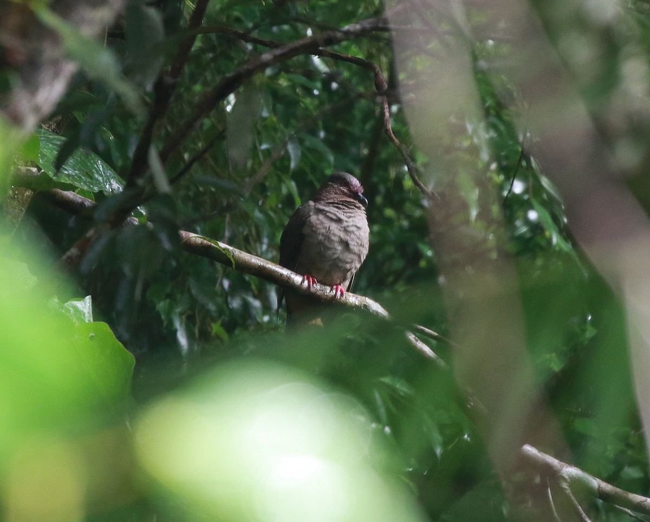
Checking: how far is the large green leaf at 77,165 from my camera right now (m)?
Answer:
1.280 m.
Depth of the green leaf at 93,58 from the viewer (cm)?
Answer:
83.9 cm.
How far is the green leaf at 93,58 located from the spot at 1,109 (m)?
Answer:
0.091 m.
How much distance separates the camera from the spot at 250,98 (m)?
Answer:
1.124 m.
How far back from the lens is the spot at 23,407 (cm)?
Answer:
76.0 cm.
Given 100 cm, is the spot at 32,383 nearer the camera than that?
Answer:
Yes.
